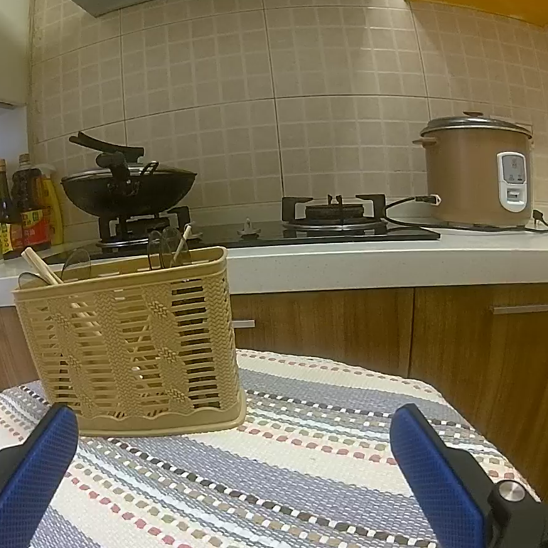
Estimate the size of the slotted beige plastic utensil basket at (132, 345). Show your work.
Real size: about 16.5 cm
Opposite edges: (118, 259), (141, 435)
Apparent size = sqrt((141 - 118)^2 + (435 - 259)^2) = 177 px
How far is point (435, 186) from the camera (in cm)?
77.0
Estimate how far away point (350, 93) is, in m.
0.946
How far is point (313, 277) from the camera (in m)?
0.508
